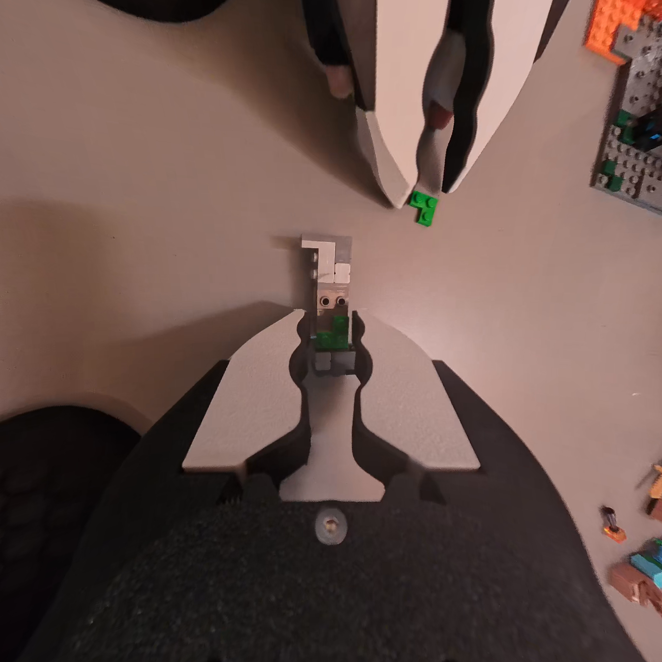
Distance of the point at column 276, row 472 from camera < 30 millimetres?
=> nope
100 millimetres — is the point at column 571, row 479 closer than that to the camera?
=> nope
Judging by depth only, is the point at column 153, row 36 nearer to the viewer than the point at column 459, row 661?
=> nope
